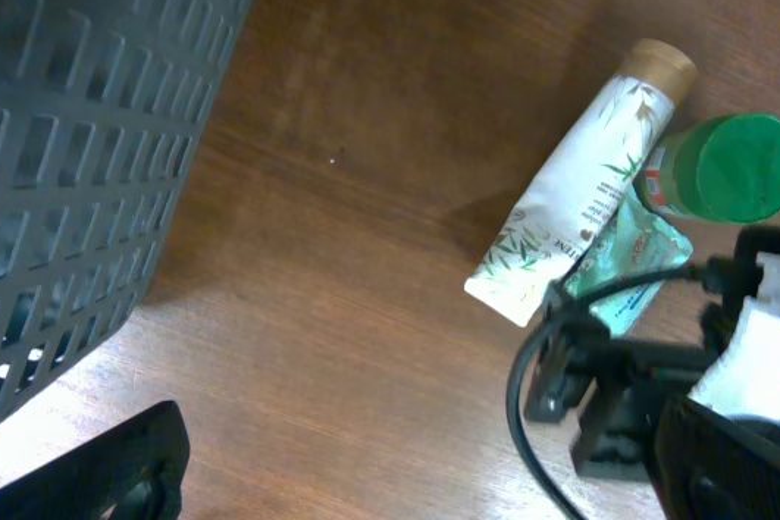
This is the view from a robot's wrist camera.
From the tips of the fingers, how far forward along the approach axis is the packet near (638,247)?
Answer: About 22.5 centimeters
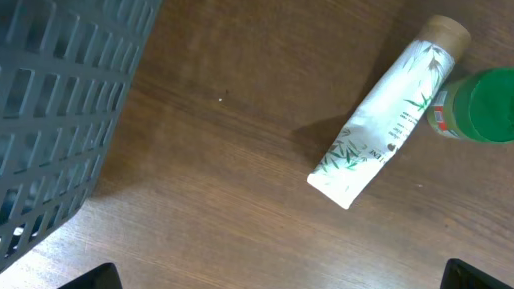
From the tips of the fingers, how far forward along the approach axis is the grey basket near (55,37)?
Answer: About 11.9 centimeters
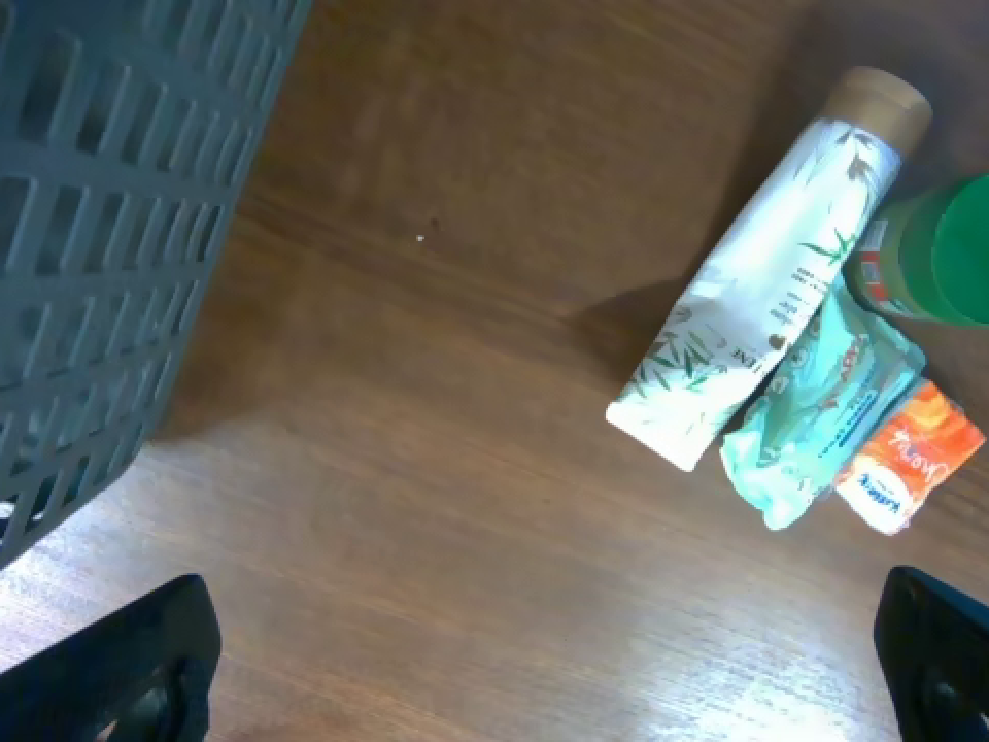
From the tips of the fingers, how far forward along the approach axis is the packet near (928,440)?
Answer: About 22.8 centimeters
